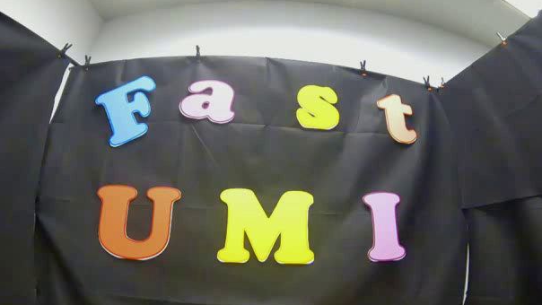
Let me know the depth of pixel x=162, y=169.

100.3 cm

In terms of distance from the camera, by what margin does pixel x=416, y=205 exceed pixel x=22, y=304?

51.8 cm

Tell me the distance from the camera to pixel x=378, y=121.

124.7 cm

